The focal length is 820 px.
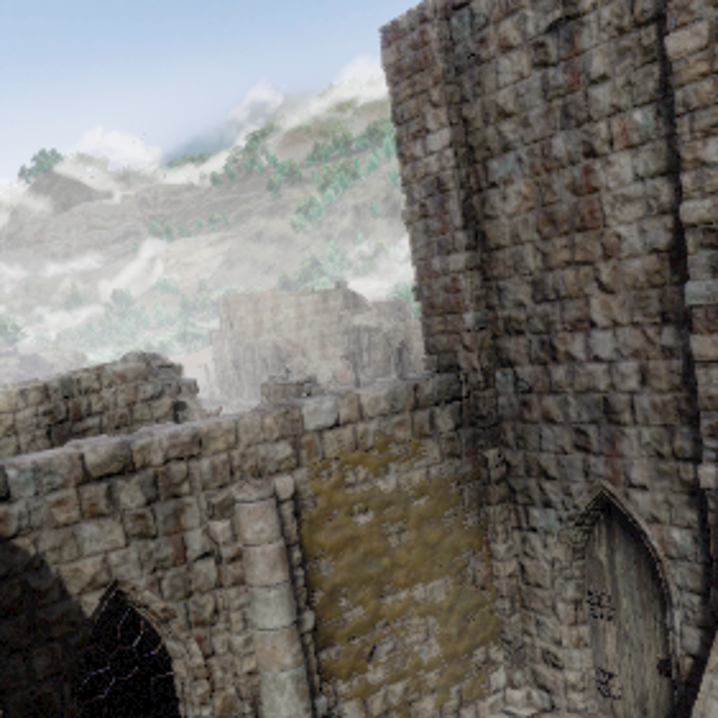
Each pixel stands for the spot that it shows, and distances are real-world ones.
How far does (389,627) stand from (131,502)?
16.4 ft

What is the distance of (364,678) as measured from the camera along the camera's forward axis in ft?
41.8

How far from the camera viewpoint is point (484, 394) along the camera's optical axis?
562 inches

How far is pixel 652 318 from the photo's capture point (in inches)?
474

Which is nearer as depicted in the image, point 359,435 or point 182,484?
point 182,484

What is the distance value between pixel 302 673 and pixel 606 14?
9.88 m

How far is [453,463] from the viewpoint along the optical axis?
14118 millimetres

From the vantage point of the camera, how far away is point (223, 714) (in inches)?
440

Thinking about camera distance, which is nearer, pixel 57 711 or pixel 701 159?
pixel 57 711

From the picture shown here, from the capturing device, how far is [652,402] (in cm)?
1222

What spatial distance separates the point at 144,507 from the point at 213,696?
296 cm

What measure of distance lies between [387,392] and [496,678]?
222 inches

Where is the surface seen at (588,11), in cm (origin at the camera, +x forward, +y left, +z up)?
(1216, -296, 462)

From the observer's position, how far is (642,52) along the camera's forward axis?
38.2ft

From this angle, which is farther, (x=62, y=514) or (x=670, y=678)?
(x=670, y=678)

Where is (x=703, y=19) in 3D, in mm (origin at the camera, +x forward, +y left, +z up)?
(10617, -3842, 3849)

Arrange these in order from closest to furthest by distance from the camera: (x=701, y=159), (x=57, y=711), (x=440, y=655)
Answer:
(x=57, y=711) < (x=701, y=159) < (x=440, y=655)

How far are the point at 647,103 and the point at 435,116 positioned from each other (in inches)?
139

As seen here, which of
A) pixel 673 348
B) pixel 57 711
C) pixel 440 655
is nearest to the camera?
pixel 57 711

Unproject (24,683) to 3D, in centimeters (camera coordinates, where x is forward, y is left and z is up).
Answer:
(947, 421, -411)

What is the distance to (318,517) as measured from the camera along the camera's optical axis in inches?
485

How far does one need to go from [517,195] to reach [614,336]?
8.83 ft

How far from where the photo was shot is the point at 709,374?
11148 millimetres
